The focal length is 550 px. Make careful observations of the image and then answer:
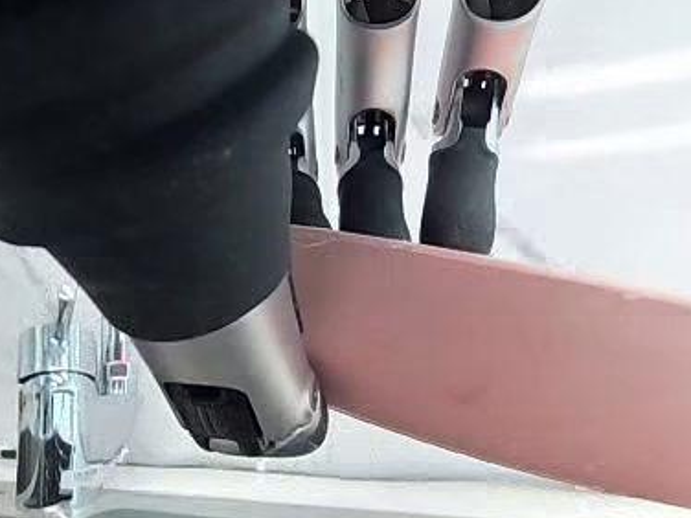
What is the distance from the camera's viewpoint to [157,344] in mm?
76

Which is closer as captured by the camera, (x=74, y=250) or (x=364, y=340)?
(x=74, y=250)

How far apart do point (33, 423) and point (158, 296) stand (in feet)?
0.947

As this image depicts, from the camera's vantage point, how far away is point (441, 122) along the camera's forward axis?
0.161m

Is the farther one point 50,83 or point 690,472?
point 690,472

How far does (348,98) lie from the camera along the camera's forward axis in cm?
16.2

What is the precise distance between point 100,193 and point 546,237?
405mm

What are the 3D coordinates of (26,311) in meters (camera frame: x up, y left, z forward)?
(-0.047, 0.296, 0.473)

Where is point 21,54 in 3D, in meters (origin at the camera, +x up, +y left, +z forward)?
(0.017, 0.027, 0.044)

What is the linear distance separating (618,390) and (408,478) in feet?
1.051

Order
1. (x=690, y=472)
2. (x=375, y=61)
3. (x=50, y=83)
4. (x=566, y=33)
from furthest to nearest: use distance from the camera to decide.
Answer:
1. (x=566, y=33)
2. (x=375, y=61)
3. (x=690, y=472)
4. (x=50, y=83)

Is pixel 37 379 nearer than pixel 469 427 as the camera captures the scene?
No

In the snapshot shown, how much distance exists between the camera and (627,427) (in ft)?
0.304

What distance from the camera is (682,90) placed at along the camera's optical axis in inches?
17.21

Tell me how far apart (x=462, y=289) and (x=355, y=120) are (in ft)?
0.261

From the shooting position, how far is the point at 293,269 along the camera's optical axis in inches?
4.03

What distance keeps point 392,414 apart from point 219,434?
0.105ft

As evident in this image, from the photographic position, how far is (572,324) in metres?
0.093

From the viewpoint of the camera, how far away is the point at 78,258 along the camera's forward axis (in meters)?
0.060

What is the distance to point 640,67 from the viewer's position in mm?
443

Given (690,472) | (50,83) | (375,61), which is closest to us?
(50,83)

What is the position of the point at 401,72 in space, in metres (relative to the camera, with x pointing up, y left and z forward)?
(0.048, -0.014, 0.156)

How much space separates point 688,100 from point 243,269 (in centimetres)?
45.0
